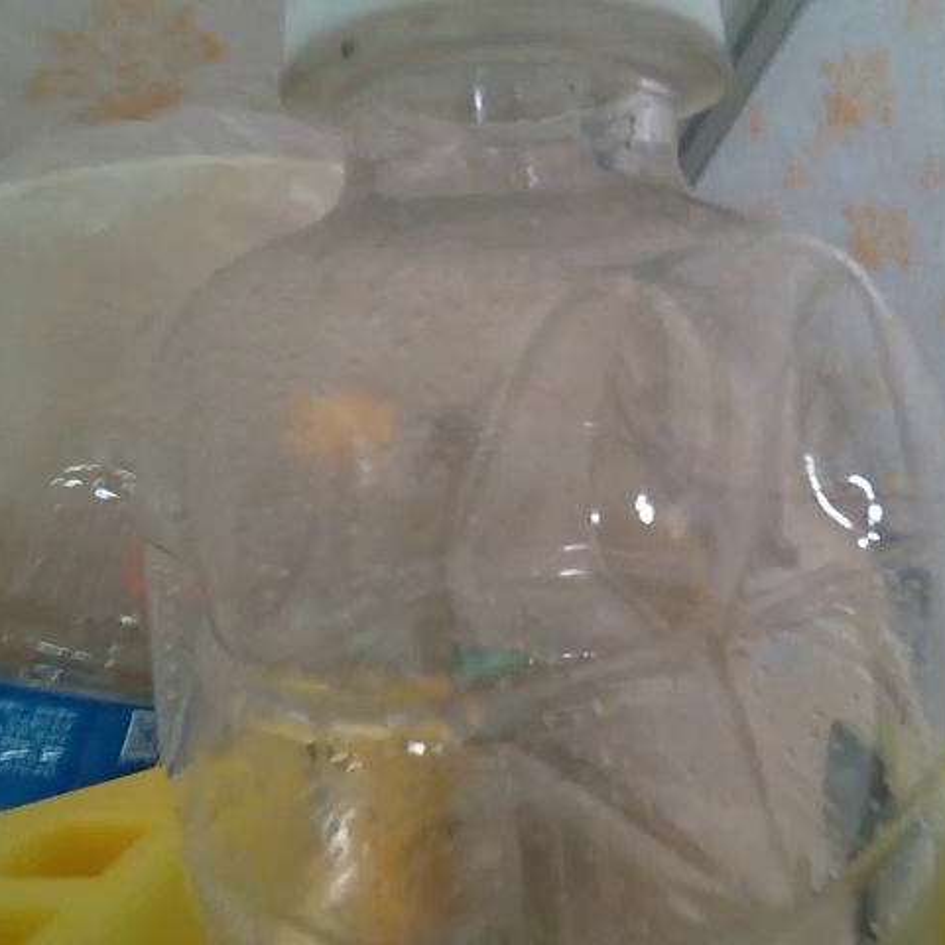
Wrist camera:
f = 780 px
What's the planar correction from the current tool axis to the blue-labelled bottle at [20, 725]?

Left by 133 millimeters, then down by 66 millimeters.

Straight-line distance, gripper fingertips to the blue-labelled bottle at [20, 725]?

About 165 millimeters.

